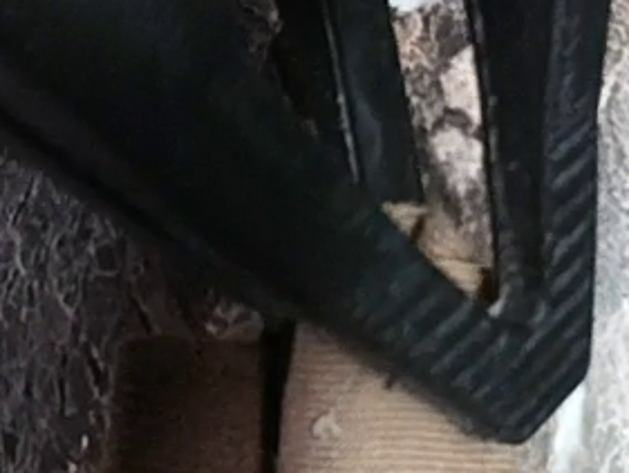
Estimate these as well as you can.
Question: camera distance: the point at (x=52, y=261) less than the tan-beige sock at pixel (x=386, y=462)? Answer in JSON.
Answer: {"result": false}

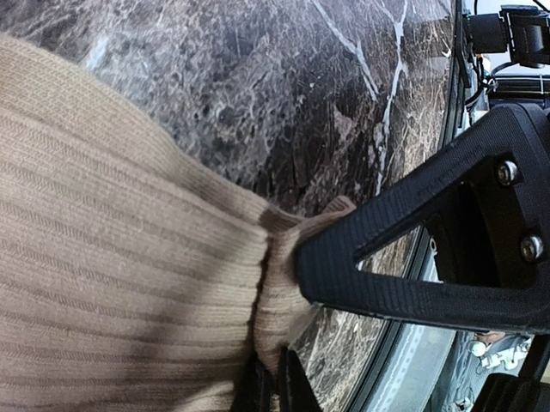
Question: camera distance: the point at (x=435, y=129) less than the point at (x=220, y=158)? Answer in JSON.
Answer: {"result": false}

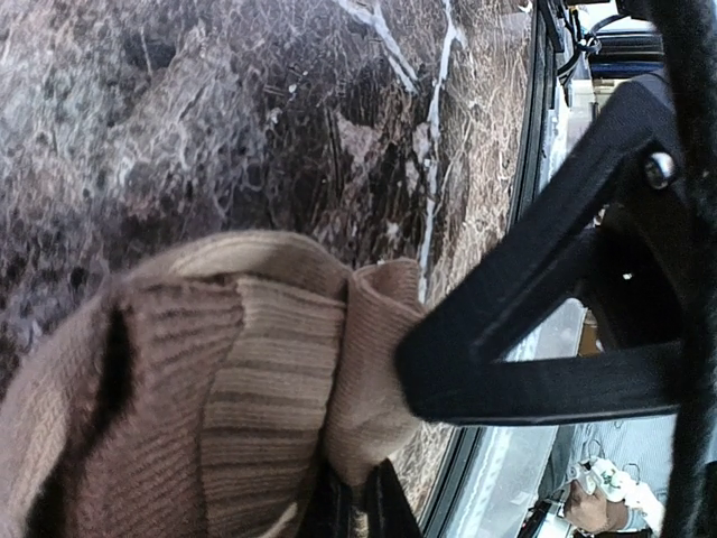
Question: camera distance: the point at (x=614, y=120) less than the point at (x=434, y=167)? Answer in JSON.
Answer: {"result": true}

